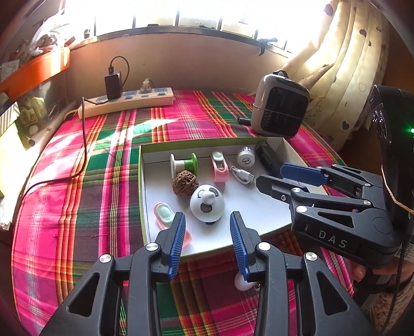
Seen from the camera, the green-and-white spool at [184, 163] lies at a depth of 19.3 centimetres.
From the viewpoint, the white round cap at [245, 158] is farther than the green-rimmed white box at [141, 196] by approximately 7.9 centimetres.
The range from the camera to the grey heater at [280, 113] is 27.4 centimetres.
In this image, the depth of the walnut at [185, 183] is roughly 17.4 centimetres.
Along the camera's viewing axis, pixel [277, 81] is 23.4 centimetres out.
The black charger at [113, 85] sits 28.9 centimetres from the camera.
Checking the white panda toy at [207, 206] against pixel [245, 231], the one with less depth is pixel [245, 231].
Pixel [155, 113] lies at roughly 32.5 centimetres from the camera.
